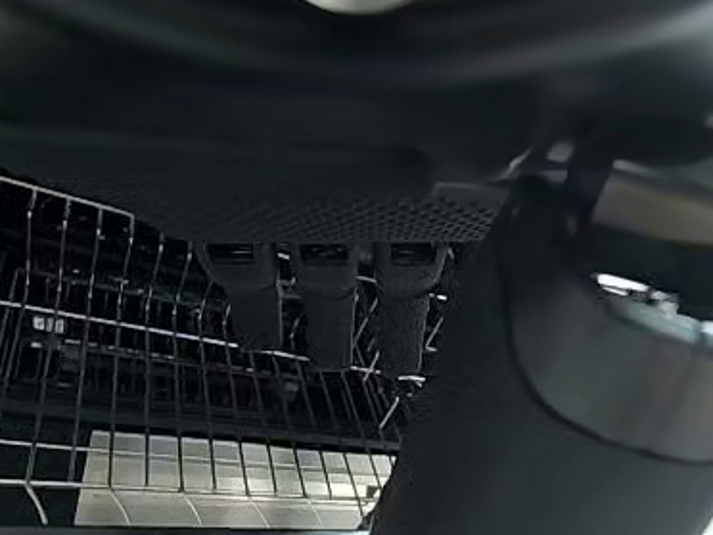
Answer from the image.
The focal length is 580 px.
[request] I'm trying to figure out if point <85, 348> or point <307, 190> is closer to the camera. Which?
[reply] Point <307, 190>
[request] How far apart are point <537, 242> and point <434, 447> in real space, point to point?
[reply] 2.9 cm
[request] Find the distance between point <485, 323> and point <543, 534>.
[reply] 2.6 cm
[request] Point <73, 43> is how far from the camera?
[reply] 5.2 cm
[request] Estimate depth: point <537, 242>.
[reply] 6.2 cm
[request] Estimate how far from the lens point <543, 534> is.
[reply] 6.3 cm
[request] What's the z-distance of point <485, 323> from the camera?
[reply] 6.5 cm
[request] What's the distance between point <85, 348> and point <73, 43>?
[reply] 47.2 cm
